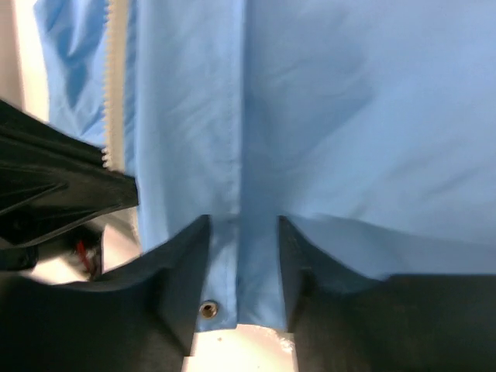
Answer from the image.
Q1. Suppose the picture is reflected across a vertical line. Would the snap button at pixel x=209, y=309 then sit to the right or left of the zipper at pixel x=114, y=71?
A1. Left.

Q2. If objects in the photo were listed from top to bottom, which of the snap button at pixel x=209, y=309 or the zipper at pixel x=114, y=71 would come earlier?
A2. The zipper.

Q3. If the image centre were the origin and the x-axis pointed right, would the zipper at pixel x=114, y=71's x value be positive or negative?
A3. Negative.

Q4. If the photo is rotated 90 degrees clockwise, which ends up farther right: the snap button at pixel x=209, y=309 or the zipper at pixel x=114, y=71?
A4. The zipper.

